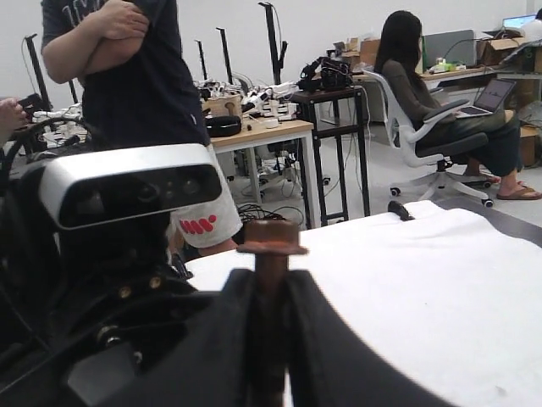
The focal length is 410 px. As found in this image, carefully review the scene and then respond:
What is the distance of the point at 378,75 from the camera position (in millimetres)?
2599

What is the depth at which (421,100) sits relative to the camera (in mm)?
2552

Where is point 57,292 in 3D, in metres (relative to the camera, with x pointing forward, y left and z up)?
(0.210, 0.107, -0.054)

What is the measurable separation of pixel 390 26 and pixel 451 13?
2.513 meters

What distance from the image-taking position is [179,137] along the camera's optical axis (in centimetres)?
112.5

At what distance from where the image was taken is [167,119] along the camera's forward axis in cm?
110.0

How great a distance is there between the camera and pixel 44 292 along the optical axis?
0.212 metres

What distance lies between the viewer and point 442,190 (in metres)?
2.811

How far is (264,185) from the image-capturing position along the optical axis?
3.360m

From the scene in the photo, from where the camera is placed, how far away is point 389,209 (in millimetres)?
808

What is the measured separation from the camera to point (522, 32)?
329.9 centimetres

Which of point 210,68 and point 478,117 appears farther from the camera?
point 210,68

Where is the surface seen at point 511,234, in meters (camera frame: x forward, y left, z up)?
(0.650, -0.375, -0.077)

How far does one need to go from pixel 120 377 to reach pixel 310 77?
6.806 ft

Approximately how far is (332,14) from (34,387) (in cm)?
460.7

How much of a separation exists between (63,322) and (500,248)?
607mm

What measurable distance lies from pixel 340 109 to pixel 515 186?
132.6cm

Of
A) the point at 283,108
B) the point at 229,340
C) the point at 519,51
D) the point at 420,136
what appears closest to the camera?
the point at 229,340

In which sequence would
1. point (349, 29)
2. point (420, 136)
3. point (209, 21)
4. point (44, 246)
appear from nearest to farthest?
point (44, 246) → point (420, 136) → point (209, 21) → point (349, 29)

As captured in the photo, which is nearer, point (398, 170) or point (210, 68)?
point (398, 170)

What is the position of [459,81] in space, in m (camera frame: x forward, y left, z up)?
(3.372, -1.525, 0.832)

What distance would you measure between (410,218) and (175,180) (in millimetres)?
633
